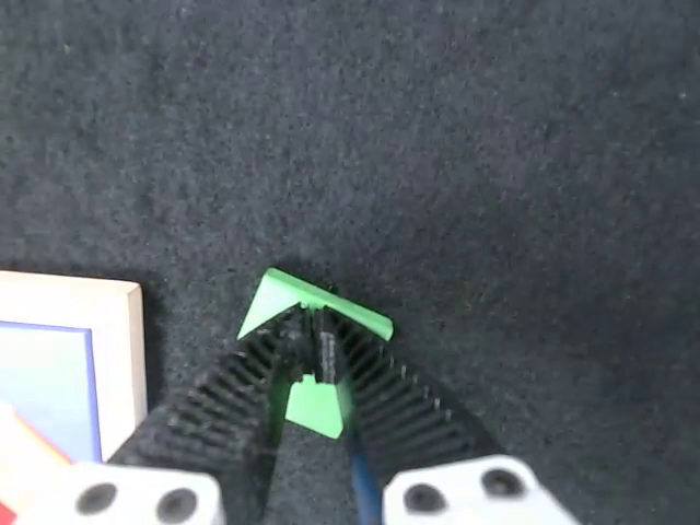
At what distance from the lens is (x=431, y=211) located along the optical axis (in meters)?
0.124

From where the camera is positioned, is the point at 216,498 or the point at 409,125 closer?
the point at 216,498

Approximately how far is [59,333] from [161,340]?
0.026 meters

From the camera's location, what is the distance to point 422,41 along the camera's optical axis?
0.372 ft

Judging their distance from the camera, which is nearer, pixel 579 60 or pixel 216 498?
pixel 216 498

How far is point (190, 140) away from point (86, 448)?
0.091 meters

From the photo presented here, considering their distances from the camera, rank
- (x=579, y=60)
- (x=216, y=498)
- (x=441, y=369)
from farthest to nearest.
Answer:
(x=441, y=369), (x=579, y=60), (x=216, y=498)

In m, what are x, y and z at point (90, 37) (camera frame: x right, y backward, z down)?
(-0.059, -0.116, -0.050)

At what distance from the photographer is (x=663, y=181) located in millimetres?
121

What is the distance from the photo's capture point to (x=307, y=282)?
0.428 ft

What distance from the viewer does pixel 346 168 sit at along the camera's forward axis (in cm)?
12.2

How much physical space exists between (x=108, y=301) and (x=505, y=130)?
107mm

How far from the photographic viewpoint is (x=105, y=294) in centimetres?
12.7

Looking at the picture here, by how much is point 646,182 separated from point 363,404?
0.087m

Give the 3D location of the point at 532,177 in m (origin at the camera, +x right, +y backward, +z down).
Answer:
(0.046, -0.121, -0.019)

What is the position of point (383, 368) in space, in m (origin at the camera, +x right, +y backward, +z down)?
(0.009, -0.106, 0.024)

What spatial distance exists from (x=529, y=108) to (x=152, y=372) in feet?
0.393

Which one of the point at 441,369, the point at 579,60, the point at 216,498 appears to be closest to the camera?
the point at 216,498

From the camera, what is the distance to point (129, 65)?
0.117 metres

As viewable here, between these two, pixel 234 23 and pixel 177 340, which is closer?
pixel 234 23

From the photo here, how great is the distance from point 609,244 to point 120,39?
0.128m

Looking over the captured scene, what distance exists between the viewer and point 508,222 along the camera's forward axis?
12.4 cm

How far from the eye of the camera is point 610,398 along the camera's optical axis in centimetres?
13.7
